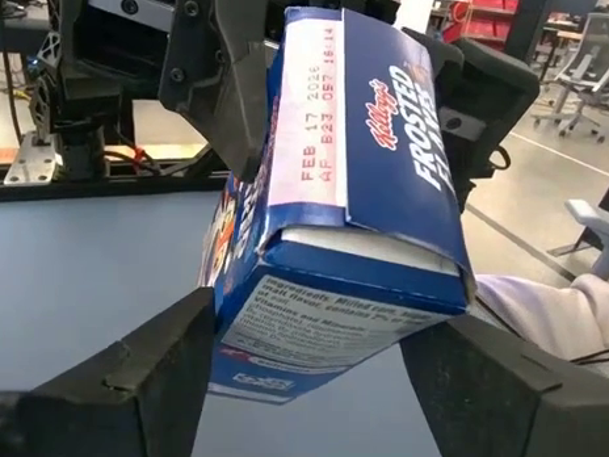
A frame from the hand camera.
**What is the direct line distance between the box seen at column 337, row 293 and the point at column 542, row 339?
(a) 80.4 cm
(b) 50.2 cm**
(a) 80.4 cm

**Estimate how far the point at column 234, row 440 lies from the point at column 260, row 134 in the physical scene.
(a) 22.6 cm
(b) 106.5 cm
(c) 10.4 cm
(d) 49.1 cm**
(a) 22.6 cm

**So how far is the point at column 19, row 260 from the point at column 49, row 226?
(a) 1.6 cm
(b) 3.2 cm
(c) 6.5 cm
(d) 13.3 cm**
(c) 6.5 cm

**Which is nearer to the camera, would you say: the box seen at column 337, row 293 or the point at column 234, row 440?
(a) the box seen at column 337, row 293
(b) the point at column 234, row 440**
(a) the box seen at column 337, row 293

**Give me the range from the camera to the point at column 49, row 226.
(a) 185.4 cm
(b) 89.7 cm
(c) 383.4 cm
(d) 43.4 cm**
(d) 43.4 cm

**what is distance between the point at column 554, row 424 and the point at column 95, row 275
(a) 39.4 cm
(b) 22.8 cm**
(a) 39.4 cm

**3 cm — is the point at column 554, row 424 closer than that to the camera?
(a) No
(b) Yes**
(a) No

